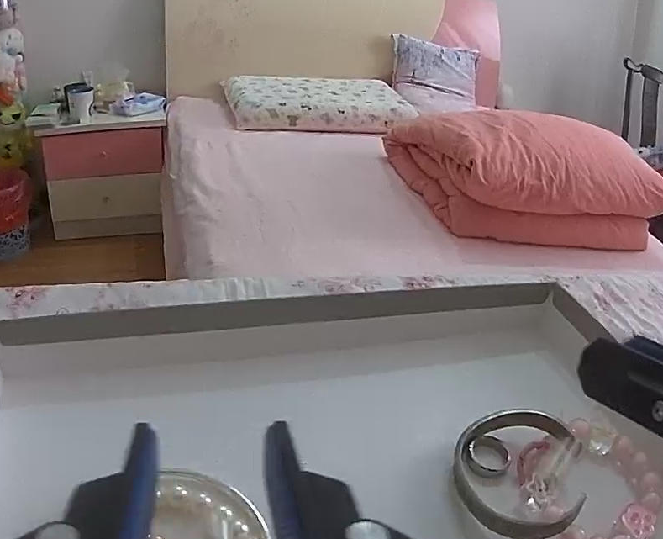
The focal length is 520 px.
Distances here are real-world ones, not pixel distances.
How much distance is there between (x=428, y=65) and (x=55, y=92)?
1511 millimetres

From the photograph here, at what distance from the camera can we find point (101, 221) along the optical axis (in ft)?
5.750

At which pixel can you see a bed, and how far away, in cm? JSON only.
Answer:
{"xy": [381, 203], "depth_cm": 125.0}

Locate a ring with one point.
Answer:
(486, 455)

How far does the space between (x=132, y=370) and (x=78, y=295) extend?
0.088m

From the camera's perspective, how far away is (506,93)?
2310 millimetres

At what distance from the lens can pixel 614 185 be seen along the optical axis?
45.01 inches

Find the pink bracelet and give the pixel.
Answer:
(609, 521)

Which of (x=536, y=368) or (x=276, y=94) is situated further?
(x=276, y=94)

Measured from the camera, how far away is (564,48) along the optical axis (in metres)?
2.372

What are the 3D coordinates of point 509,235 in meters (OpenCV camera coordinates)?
(0.417, -0.082, 1.152)

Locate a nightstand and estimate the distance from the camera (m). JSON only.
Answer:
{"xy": [99, 168], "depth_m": 1.656}

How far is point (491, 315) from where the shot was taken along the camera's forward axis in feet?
0.969

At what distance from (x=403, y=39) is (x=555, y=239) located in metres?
1.183

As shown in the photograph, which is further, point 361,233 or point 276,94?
point 276,94

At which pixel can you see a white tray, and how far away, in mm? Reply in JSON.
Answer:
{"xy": [297, 387], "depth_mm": 239}

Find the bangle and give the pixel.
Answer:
(507,505)

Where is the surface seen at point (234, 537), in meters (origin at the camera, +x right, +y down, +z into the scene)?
(-0.031, 0.094, 0.161)

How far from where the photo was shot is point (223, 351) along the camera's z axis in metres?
0.242

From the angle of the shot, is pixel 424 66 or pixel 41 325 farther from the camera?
pixel 424 66

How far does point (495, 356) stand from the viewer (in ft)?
0.924

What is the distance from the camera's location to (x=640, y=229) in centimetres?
122.8

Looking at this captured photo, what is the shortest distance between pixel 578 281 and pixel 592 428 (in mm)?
186
